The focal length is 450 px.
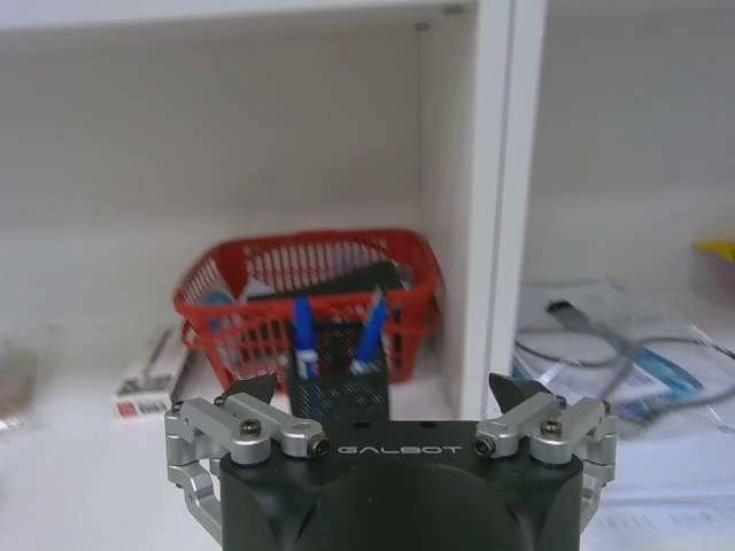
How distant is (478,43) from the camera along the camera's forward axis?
0.841ft

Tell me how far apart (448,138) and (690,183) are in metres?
0.38

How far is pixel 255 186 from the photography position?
20.70 inches

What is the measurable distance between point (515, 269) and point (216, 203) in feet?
1.20

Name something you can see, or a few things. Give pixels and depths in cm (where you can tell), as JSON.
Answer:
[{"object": "red basket", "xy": [308, 279], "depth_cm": 56.0}, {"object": "black mesh pen holder", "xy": [337, 387]}]

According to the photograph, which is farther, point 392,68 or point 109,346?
point 109,346

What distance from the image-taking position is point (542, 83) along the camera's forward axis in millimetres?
488

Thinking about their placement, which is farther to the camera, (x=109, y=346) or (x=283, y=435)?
(x=109, y=346)

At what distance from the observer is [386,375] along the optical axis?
0.31 meters

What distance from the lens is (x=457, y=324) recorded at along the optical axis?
0.37 meters

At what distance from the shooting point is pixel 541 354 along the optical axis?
40.6cm

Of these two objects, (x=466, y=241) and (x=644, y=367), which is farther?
(x=644, y=367)

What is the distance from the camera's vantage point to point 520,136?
10.93 inches

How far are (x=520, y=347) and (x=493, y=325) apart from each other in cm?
10.7

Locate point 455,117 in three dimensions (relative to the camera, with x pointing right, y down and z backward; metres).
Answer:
(0.067, -0.117, -0.327)

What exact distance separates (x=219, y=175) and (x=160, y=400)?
10.04 inches

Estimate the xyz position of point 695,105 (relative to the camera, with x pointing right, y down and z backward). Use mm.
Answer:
(374, -196, -503)

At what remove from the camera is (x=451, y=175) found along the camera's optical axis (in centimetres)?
35.4
